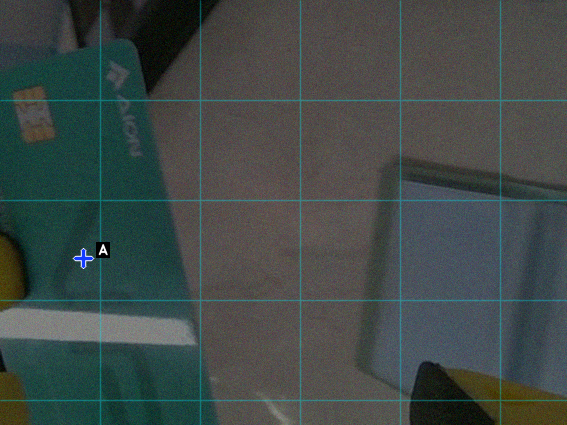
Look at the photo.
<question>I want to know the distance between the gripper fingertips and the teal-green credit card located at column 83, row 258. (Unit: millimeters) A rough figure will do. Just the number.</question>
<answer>45</answer>
